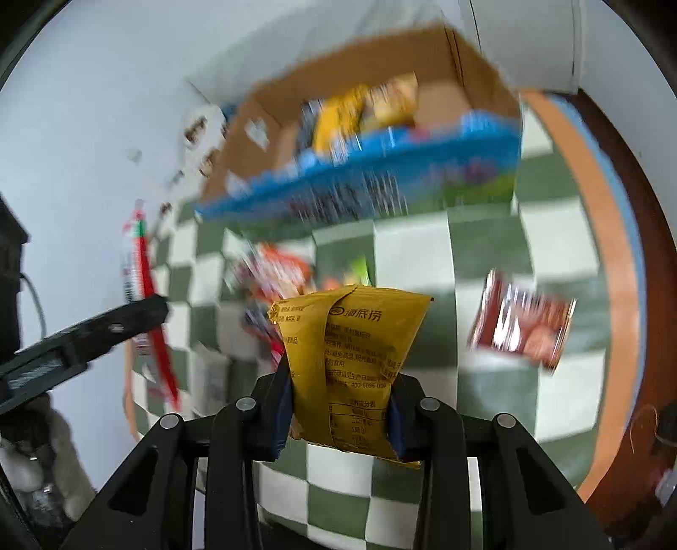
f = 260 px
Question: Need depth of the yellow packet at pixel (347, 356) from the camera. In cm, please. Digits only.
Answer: 8.5

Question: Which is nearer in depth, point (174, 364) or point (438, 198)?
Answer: point (438, 198)

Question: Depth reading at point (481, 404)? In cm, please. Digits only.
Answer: 18.4

